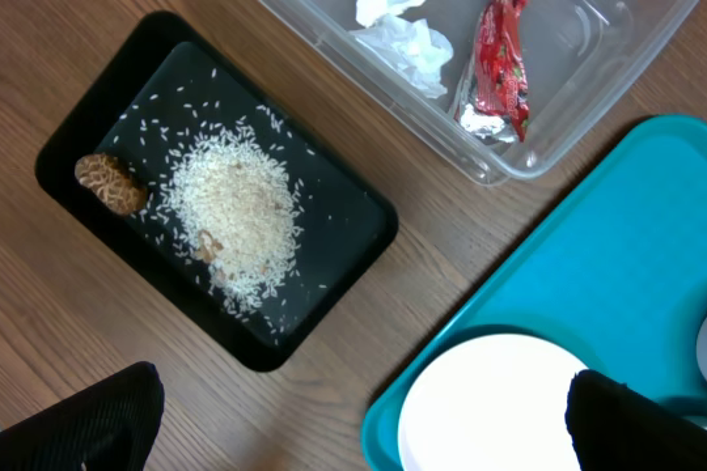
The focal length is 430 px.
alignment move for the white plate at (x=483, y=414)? 4.2 inches to the right / 9.6 inches down.
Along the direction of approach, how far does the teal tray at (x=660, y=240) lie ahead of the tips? About 10.2 inches.
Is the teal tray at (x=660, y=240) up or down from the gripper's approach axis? Down.
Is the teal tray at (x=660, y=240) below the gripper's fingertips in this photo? No.
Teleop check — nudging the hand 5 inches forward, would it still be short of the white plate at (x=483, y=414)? Yes.
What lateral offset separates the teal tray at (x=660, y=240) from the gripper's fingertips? 10.1 inches to the right.
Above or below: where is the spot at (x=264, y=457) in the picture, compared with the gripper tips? Below.
